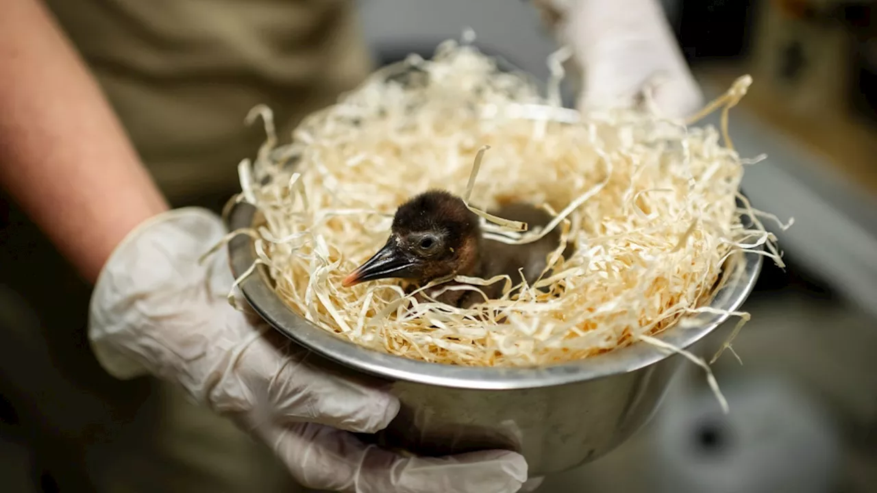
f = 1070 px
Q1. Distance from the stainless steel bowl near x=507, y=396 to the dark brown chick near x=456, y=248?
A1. 3.8 inches

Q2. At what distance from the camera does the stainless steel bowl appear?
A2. 15.1 inches

